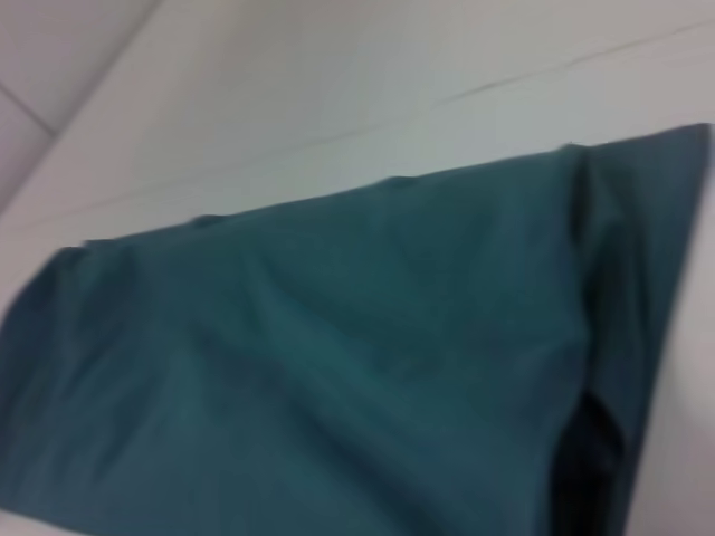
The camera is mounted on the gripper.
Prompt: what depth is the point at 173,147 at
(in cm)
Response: ~69 cm

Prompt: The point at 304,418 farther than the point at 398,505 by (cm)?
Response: ~6 cm

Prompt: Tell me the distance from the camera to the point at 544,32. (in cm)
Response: ~44 cm

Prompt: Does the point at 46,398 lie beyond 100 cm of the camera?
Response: no

